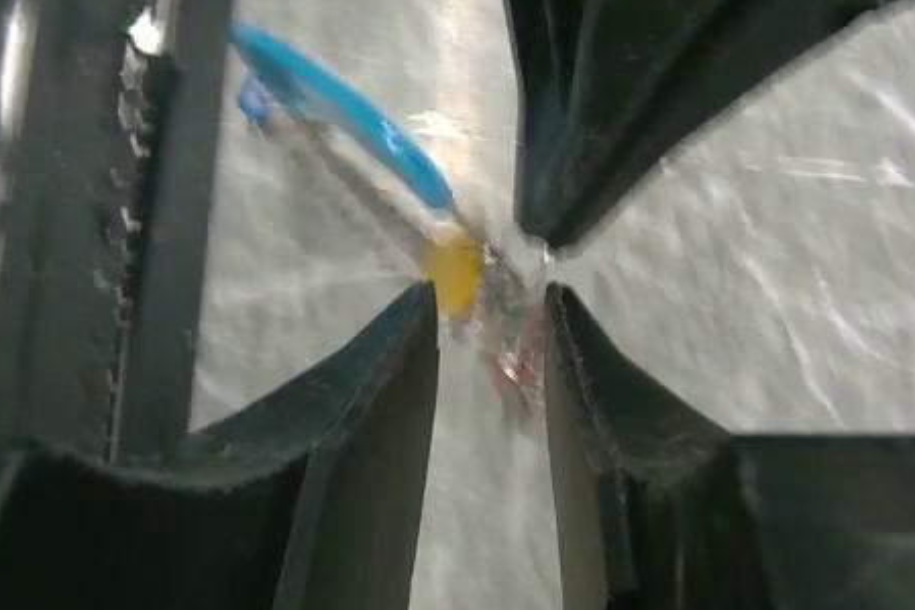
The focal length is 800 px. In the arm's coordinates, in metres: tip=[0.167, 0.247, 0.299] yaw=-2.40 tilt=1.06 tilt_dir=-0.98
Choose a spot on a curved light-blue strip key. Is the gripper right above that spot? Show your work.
Curved light-blue strip key: pixel (408, 166)
Where the gripper would land: (377, 325)
Error right in the picture: about -0.012 m, after correcting for the viewing angle (in raw pixels, the point is right of the landing spot)
Error up in the picture: about 0.031 m
Picture right, in the arm's axes = (cos(yaw), sin(yaw)) = (cos(-2.40), sin(-2.40)) = (-0.737, -0.675)
Picture up, in the arm's axes = (-sin(yaw), cos(yaw)) = (0.675, -0.737)
Move = error right * picture right + error up * picture up = -0.012 * (-0.737, -0.675) + 0.031 * (0.675, -0.737) = (0.030, -0.015) m
Goal = tip + move = (0.167, 0.247) + (0.030, -0.015) = (0.197, 0.232) m
Length of the move = sqrt(0.030^2 + (-0.015)^2) = 0.034 m
Lined up (within 0.02 m)? 0.034 >= 0.02, so no
